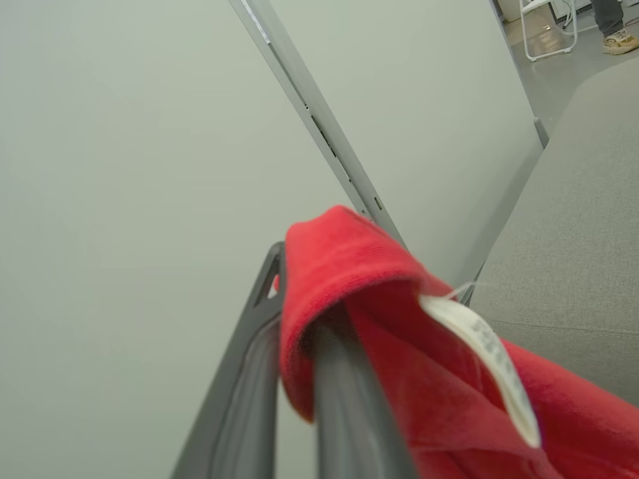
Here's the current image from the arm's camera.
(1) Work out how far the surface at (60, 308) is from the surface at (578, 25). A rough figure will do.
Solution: 383 centimetres
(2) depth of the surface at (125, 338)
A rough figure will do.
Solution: 50 centimetres
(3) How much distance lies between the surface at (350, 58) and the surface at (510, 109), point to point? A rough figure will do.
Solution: 76 centimetres
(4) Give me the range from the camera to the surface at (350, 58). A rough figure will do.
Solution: 81 centimetres
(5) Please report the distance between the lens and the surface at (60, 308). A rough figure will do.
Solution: 44 centimetres
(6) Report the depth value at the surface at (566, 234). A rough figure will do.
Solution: 63 centimetres
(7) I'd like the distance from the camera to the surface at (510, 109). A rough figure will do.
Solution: 128 centimetres
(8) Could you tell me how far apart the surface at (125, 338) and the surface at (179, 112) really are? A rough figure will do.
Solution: 37 centimetres
